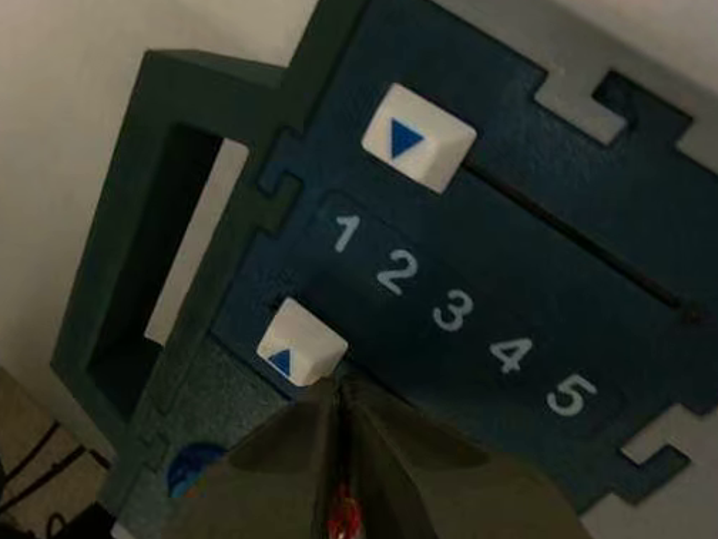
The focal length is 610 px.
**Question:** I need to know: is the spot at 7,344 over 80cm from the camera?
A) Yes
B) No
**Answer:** B

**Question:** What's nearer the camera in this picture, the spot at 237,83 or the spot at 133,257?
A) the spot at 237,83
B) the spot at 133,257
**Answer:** A

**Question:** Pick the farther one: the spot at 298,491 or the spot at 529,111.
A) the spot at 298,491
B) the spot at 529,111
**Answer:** B

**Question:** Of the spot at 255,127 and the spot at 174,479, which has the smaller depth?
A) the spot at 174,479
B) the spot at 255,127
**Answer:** B

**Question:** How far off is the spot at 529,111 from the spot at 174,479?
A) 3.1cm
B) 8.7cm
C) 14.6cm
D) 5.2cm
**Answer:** C

